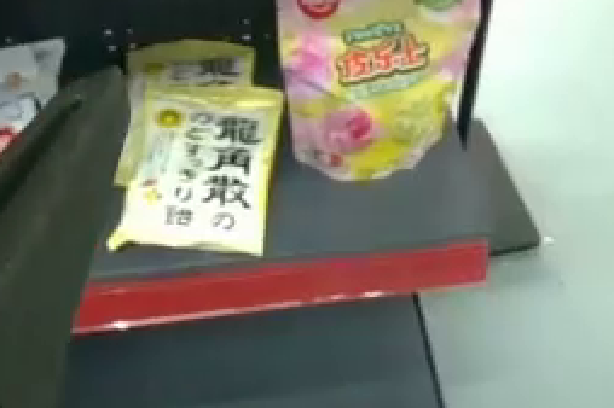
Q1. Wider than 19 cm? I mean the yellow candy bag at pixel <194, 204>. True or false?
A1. false

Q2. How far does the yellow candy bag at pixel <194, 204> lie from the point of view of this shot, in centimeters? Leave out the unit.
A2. 70.8

